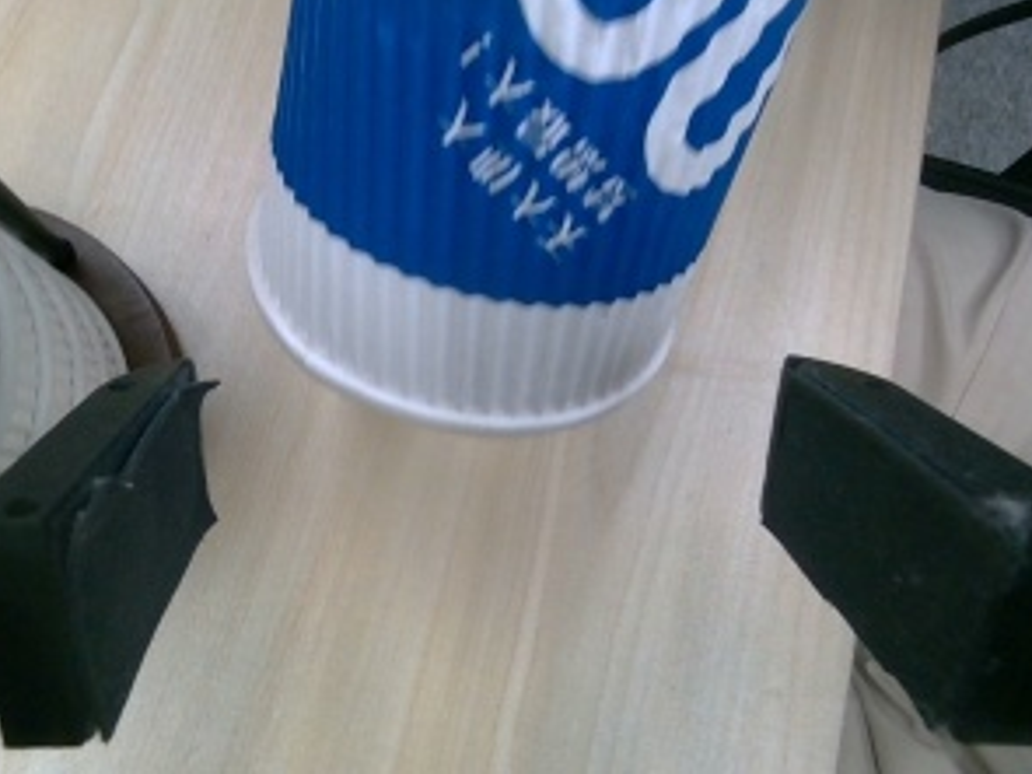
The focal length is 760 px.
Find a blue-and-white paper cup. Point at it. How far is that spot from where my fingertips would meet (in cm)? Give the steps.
Where the fingertips would meet: at (478, 404), depth ≈ 11.4 cm
Blue-and-white paper cup: at (529, 82), depth ≈ 7.8 cm
Forward = object depth − fingertip depth = 7.8 − 11.4 = -3.6 cm
Right of the fingertips ≈ 0.2 cm
Down from the fingertips ≈ -3.5 cm
Straight-line distance = √(forward² + right² + down²) = √((-3.6)² + 0.2² + (-3.5)²) = 5.0 cm
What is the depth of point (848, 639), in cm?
19.5
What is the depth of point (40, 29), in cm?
20.7
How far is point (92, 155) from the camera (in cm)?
20.1
